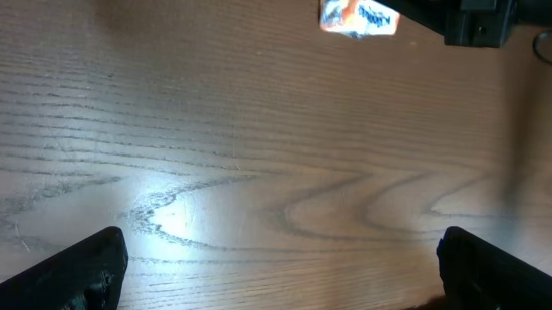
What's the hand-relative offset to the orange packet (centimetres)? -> right by 5.7, up by 4.2, forward by 18.7
